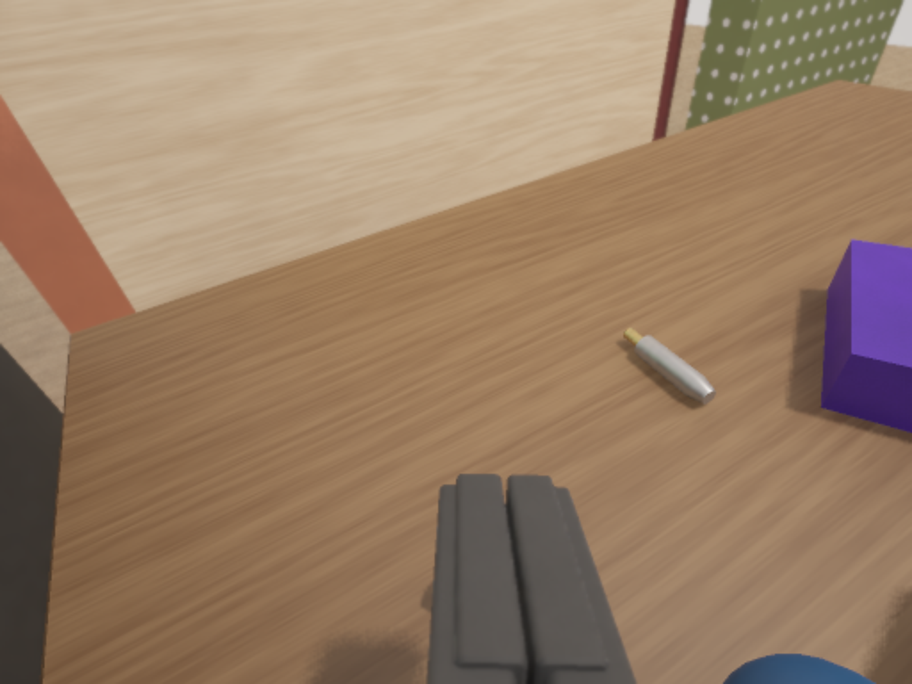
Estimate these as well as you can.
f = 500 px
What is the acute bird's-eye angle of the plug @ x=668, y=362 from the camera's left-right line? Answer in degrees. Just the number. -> 64
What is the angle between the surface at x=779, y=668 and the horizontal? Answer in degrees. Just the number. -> 54
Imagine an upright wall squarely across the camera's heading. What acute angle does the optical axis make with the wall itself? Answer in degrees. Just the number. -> 50
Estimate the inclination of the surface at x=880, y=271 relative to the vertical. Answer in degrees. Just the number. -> 90
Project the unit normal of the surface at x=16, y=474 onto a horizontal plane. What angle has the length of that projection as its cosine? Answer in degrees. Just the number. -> 0
